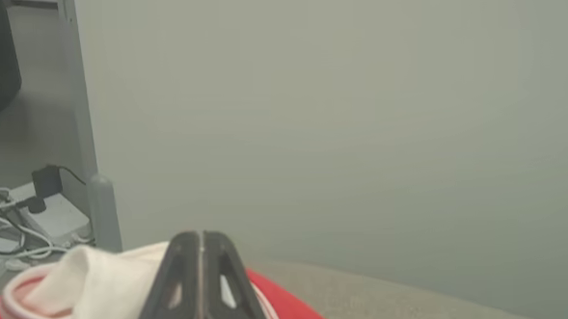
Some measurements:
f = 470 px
Input: Could you estimate how far the spot at column 519, row 48 is from the camera? No need to be exact. Use a full sentence.
Output: Seen from the camera, the spot at column 519, row 48 lies at a depth of 0.50 metres.
Input: Tell me how far it is between the spot at column 350, row 265 and the plain wall near column 461, row 38. No need to be exact. Use a full sentence.
Output: The segment joining the spot at column 350, row 265 and the plain wall near column 461, row 38 has a length of 0.32 metres.
Input: Depth of the spot at column 350, row 265 minus depth of the plain wall near column 461, row 38? No need to be exact. Use a full sentence.
Output: The range offset of the spot at column 350, row 265 beyond the plain wall near column 461, row 38 is 0.15 metres.
Input: How far is the spot at column 31, row 136 from me, looking through this camera? No need to be exact. Use a full sentence.
Output: The camera is separated from the spot at column 31, row 136 by 1.39 metres.
Input: Can you tell how far the spot at column 526, row 279 is from the camera? No need to be exact. Use a full sentence.
Output: In this image, the depth of the spot at column 526, row 279 is roughly 0.61 metres.
Input: Work out how far the spot at column 121, row 40 is from the camera's viewpoint. No need to be exact. Use a full sentence.
Output: The depth of the spot at column 121, row 40 is 0.60 metres.
